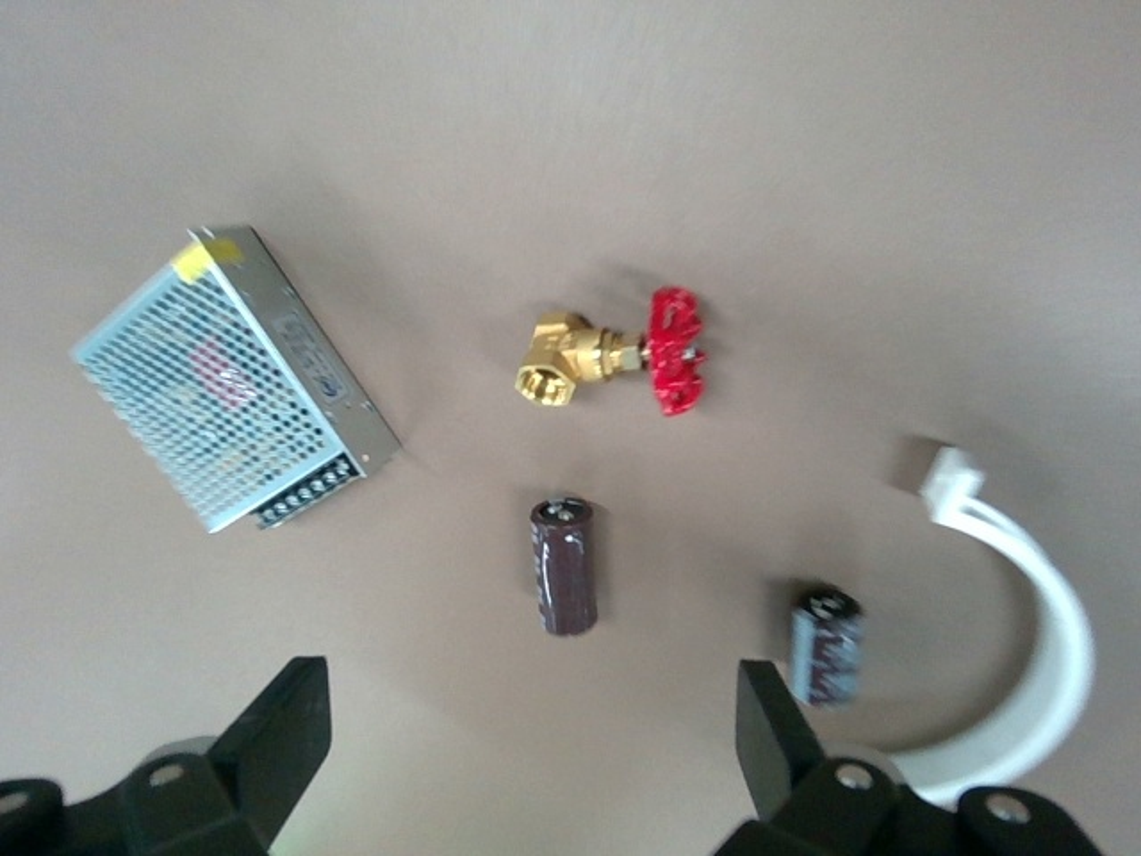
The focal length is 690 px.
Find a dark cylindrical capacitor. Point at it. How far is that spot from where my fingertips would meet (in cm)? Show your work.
Where the fingertips would meet: pixel (532, 696), depth ≈ 16.4 cm
Dark cylindrical capacitor: pixel (566, 564), depth ≈ 32.6 cm
Forward = object depth - fingertip depth = 32.6 - 16.4 = 16.2 cm
Right of the fingertips ≈ 0.6 cm
Down from the fingertips ≈ -0.2 cm
Straight-line distance = √(forward² + right² + down²) = √(16.2² + 0.6² + (-0.2)²) = 16.2 cm
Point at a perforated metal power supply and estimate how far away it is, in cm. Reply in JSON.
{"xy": [234, 378], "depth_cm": 31.7}
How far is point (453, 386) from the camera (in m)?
0.334
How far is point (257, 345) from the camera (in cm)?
30.7
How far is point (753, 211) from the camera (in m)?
0.278
